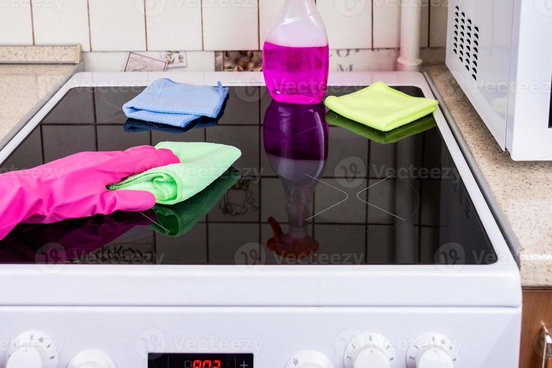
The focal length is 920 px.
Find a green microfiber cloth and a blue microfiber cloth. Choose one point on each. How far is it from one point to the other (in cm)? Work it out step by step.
Green microfiber cloth: pixel (184, 171), depth ≈ 107.1 cm
Blue microfiber cloth: pixel (175, 102), depth ≈ 134.2 cm
Difference across the image ≈ 11.2 cm
Depth difference = 134.2 − 107.1 = 27.1 cm
Distance = √(difference across the image² + depth difference²) = √(11.2² + 27.1²) = 29.3 cm
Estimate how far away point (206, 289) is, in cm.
94.6
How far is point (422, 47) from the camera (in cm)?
155.6
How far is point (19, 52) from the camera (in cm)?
154.5
